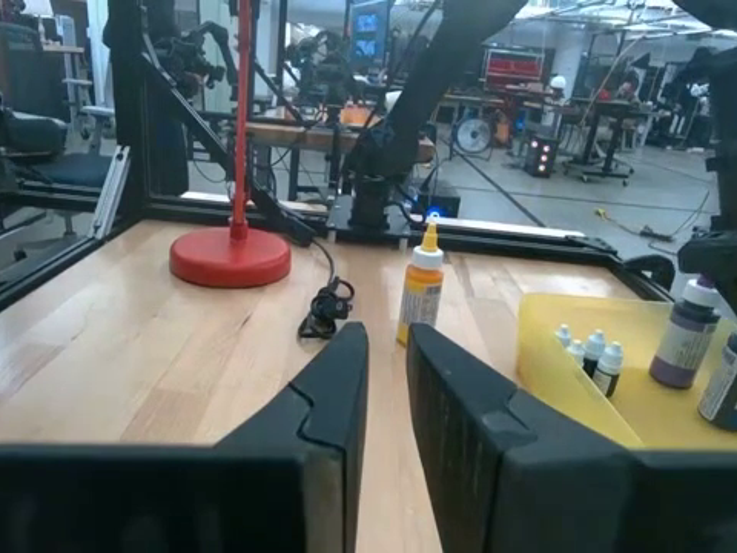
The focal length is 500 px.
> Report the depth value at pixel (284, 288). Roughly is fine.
approximately 575 millimetres
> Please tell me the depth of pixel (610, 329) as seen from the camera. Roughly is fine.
approximately 487 millimetres
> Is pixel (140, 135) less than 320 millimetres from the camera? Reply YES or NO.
NO
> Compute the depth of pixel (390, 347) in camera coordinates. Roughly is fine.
approximately 476 millimetres
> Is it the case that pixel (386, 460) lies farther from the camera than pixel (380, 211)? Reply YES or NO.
NO
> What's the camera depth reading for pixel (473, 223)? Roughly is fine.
approximately 853 millimetres
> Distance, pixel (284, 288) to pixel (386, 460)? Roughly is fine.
approximately 287 millimetres
